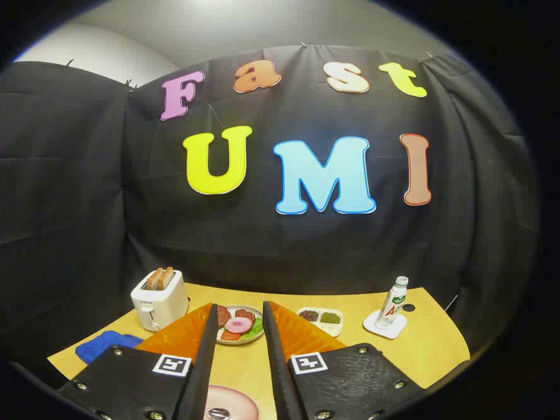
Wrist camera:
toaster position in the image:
(158,298)
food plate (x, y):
(240,325)
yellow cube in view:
no
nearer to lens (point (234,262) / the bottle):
the bottle
